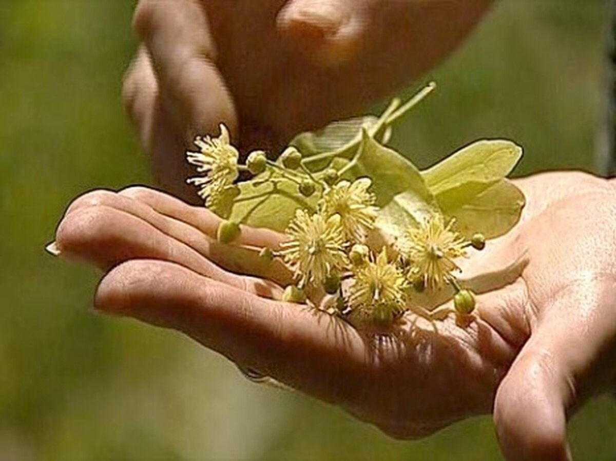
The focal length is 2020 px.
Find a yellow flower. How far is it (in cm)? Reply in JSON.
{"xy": [213, 166], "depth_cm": 49.0}
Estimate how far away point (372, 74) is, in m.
0.568
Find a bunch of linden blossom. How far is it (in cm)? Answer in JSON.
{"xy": [347, 216], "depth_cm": 47.8}
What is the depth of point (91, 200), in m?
0.463
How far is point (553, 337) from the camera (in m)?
0.422
